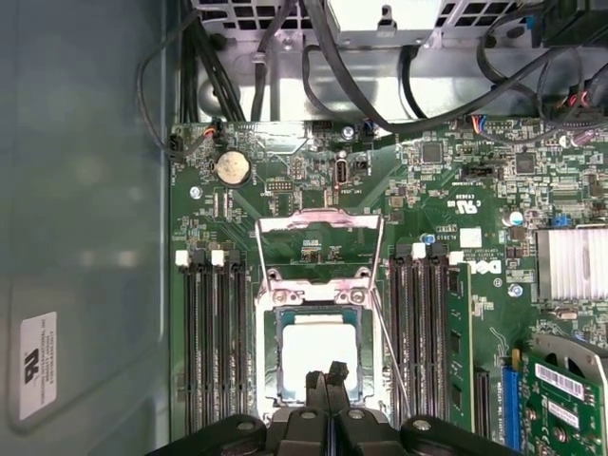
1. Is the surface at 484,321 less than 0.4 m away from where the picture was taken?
yes
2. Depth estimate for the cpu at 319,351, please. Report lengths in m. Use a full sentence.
The cpu at 319,351 sits 0.221 m from the camera.
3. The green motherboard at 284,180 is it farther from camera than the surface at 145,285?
yes
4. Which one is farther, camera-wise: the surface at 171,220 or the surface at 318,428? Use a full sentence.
As for the surface at 171,220 and the surface at 318,428, the farther away is the surface at 171,220.
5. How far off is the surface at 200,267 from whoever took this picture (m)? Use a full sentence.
Seen from the camera, the surface at 200,267 lies at a depth of 0.219 m.
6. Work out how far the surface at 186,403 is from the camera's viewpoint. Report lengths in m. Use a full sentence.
The camera sees the surface at 186,403 at a depth of 0.225 m.
